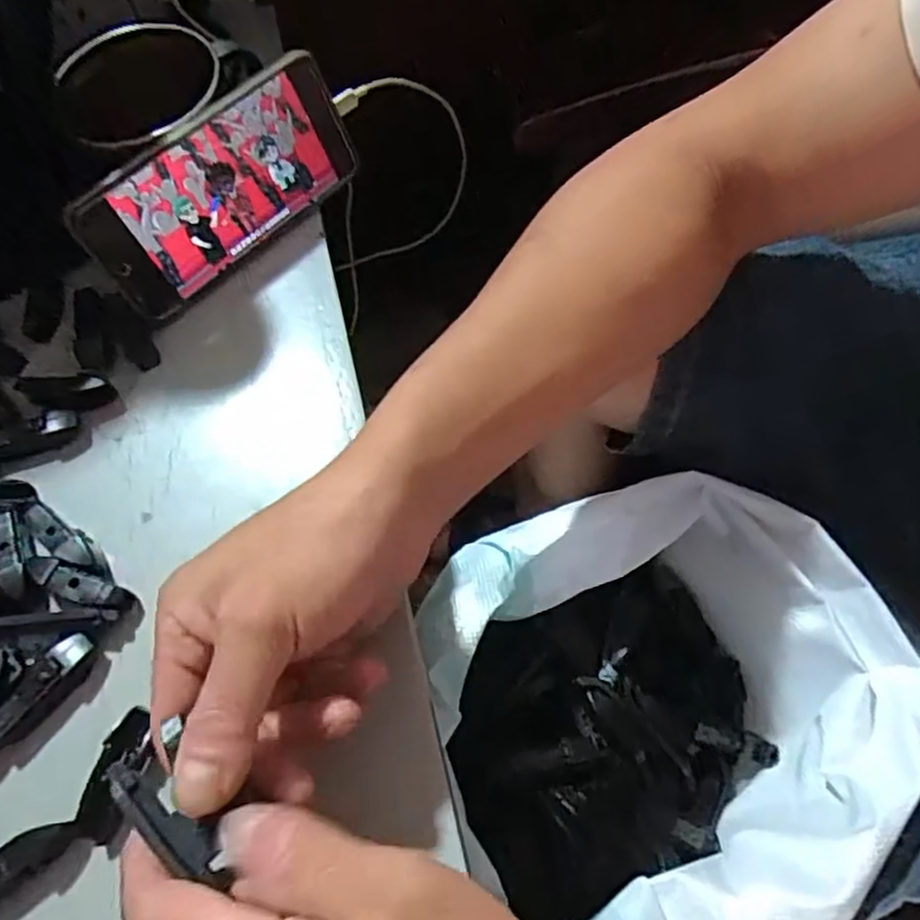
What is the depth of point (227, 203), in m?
0.386
